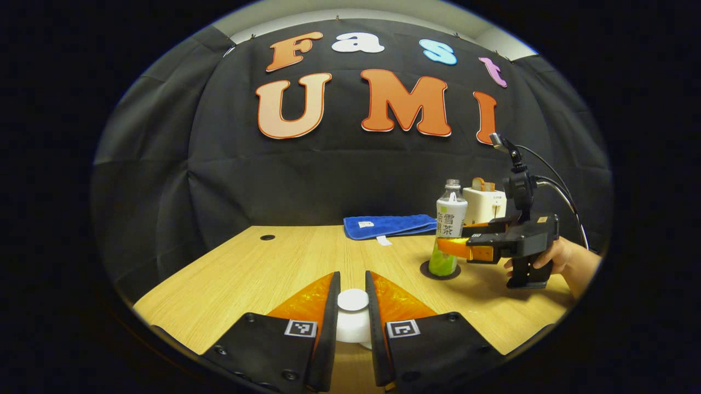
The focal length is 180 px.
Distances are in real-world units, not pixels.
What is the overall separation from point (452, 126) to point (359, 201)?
1.777ft

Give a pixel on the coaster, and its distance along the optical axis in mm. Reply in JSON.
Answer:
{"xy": [424, 270], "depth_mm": 344}

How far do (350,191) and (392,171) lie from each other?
0.616ft

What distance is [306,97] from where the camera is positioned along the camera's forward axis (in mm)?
552

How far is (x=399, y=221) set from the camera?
2.037 ft

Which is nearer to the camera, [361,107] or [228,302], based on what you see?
[228,302]

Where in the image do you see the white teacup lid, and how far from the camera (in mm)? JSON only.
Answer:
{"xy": [353, 308], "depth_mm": 94}

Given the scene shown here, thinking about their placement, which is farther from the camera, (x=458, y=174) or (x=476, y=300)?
(x=458, y=174)

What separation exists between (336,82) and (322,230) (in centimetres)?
66.6

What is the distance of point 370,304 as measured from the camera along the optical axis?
94 millimetres

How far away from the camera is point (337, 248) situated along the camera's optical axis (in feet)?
1.643

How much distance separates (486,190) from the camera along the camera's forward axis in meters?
0.473

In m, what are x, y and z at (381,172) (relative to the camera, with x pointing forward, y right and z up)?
(0.661, 0.117, 0.119)

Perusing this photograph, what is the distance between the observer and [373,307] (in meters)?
0.089

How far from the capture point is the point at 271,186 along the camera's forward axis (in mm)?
637

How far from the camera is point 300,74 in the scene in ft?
1.701

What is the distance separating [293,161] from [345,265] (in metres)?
0.457

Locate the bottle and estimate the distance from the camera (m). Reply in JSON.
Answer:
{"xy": [450, 232], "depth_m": 0.270}

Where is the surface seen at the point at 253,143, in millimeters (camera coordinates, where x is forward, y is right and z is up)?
(578, -380, 250)

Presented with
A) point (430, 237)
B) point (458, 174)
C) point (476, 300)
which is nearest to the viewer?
point (476, 300)
